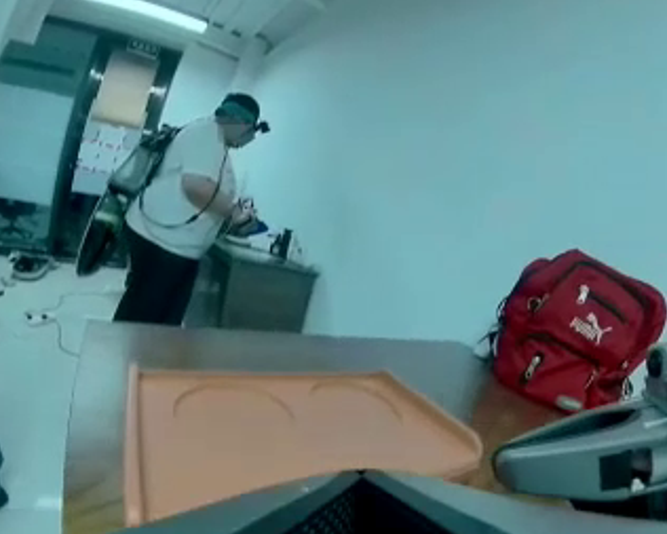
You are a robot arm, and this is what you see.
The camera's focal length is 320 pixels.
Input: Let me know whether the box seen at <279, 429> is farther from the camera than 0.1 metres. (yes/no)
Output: yes
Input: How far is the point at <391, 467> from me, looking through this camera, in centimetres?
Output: about 17.8 centimetres
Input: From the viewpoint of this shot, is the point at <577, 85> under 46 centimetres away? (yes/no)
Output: no
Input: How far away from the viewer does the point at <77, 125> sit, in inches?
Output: about 109.8 inches
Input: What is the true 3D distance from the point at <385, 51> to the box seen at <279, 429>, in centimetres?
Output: about 193.4 centimetres
